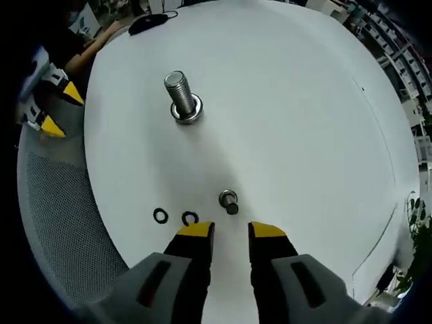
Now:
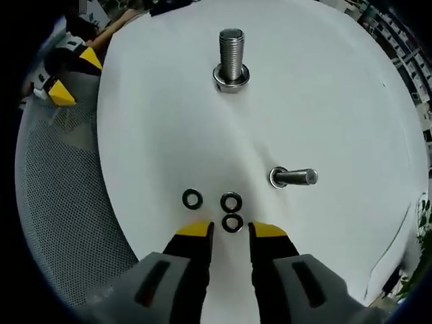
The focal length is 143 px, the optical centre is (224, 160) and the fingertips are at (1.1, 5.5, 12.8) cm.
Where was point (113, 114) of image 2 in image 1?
[98, 141]
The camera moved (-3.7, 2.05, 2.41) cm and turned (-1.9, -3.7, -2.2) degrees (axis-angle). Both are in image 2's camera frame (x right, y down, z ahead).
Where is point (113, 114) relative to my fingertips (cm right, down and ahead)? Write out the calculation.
In image 1: (98, 141)
Lens distortion: too large to triangulate
Depth ≈ 14.2 cm
Right of the camera ≈ -15.1 cm
Down from the camera ≈ -6.3 cm
Offset = (right, down, depth) − fingertips = (-15.1, -6.3, 14.2) − (1.1, 5.5, 12.8) = (-16.2, -11.8, 1.4) cm
Between the fingers? no
